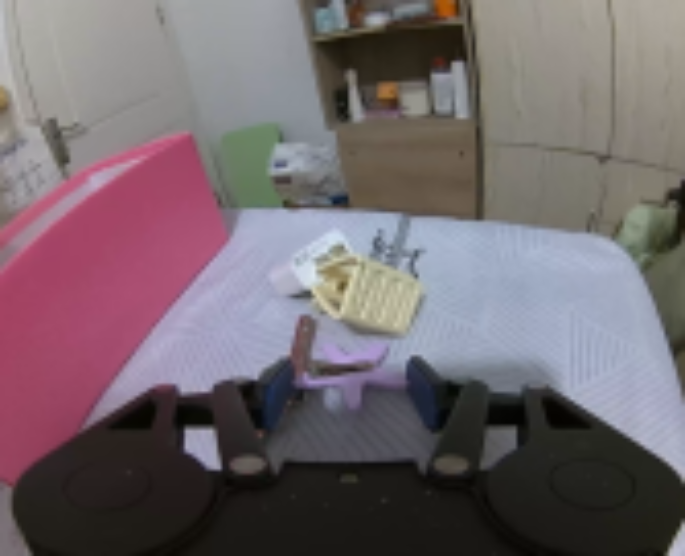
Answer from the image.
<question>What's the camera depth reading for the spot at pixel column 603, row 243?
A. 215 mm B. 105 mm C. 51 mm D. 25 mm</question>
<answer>A</answer>
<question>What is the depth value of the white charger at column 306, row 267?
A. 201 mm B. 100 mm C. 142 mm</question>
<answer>A</answer>
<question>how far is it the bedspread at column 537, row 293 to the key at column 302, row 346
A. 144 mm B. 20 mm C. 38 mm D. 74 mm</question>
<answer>A</answer>
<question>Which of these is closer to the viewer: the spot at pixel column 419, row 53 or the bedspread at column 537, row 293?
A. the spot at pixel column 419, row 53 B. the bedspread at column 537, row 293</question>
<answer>B</answer>
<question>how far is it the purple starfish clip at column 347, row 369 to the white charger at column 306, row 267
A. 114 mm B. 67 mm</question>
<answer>B</answer>
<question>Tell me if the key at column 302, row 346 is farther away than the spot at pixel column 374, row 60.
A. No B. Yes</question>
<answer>A</answer>
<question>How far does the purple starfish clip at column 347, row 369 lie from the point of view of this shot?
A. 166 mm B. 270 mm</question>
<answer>A</answer>
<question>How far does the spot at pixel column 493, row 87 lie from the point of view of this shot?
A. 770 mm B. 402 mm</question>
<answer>A</answer>
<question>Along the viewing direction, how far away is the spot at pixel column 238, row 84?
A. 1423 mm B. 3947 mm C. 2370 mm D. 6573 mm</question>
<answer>A</answer>
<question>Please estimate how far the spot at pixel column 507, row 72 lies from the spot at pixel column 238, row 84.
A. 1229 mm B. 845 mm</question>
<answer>A</answer>
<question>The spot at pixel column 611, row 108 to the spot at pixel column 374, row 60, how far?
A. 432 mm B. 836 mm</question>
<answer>B</answer>
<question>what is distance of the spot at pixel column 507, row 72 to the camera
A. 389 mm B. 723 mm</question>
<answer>B</answer>
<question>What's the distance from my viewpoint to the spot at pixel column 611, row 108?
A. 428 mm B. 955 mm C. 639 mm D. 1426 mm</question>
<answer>C</answer>
